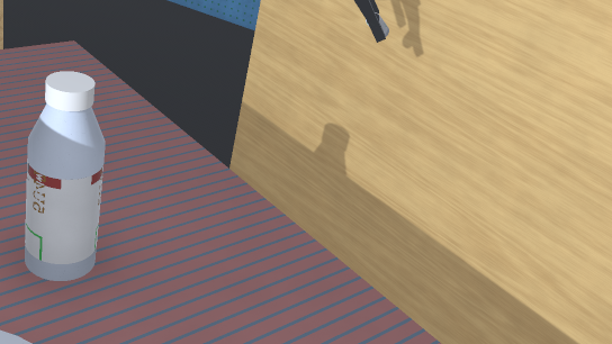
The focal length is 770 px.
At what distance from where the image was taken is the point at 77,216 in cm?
49.7

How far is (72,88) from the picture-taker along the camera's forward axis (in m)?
0.462

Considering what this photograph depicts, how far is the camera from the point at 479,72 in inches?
32.28

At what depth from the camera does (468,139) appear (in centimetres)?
84.9

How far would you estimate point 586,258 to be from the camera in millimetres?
779

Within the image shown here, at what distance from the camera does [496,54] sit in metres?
0.801

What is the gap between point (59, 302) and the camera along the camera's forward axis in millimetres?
502

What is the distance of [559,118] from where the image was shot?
0.767 meters

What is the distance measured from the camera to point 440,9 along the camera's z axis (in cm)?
83.8
